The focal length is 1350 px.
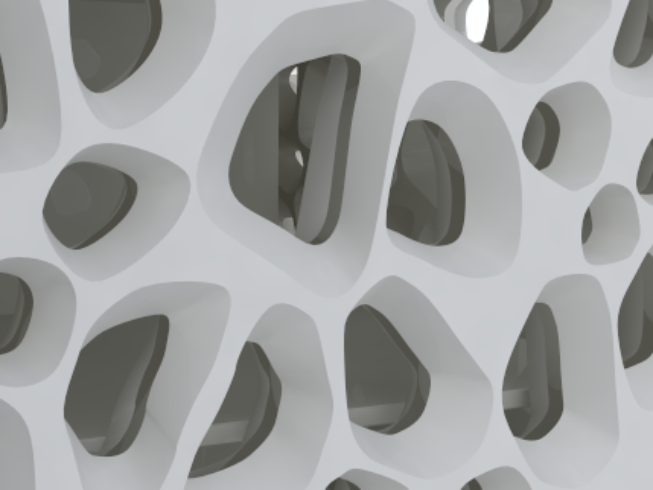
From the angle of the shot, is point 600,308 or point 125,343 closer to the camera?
point 600,308

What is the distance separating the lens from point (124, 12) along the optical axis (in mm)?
2009

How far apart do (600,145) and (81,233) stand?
3.11 ft

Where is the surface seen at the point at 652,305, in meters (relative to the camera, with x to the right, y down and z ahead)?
(0.35, 0.06, 1.49)

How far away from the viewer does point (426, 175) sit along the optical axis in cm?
214

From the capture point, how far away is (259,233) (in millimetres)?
1111

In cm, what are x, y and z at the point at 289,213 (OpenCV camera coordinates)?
(-7, -6, 251)

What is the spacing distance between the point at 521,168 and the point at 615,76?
0.16 metres

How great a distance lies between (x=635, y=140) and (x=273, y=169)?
3.12 feet

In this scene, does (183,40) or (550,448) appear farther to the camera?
(550,448)

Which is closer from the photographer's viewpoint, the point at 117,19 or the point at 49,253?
the point at 49,253

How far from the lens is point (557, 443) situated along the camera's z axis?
4.36 ft

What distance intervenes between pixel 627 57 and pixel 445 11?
85cm

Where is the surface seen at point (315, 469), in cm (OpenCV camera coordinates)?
(-1, 18, 113)

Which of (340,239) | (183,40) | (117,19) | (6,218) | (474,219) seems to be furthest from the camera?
(117,19)

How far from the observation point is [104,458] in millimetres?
1071

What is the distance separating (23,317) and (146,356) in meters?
0.11

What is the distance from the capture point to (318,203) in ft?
3.98

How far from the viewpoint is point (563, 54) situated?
4.13 feet

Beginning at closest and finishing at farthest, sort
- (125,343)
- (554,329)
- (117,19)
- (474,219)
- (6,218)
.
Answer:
(6,218) < (474,219) < (554,329) < (125,343) < (117,19)

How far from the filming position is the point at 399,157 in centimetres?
216

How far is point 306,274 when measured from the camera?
1.13 m
